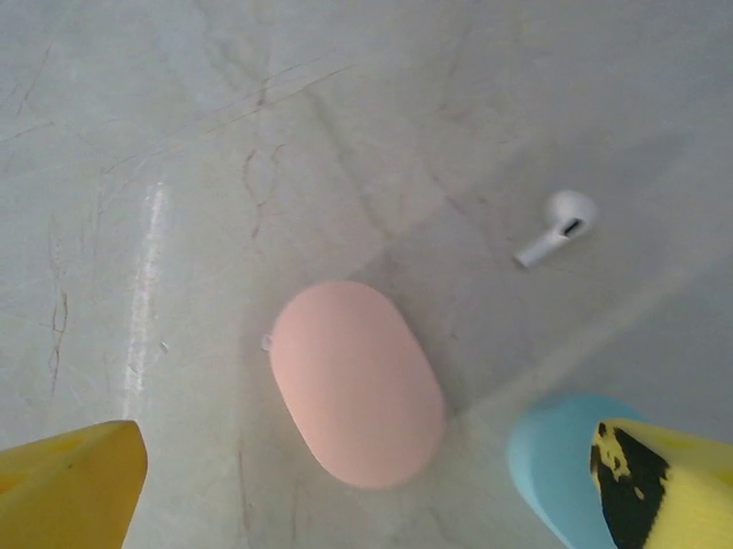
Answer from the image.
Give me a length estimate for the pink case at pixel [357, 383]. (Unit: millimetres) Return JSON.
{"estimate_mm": 70}
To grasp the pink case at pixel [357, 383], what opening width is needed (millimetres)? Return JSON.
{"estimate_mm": 48}
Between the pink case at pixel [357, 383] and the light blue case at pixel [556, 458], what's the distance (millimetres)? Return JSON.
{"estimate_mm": 62}
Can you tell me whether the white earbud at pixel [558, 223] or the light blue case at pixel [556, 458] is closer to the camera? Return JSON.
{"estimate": "light blue case"}
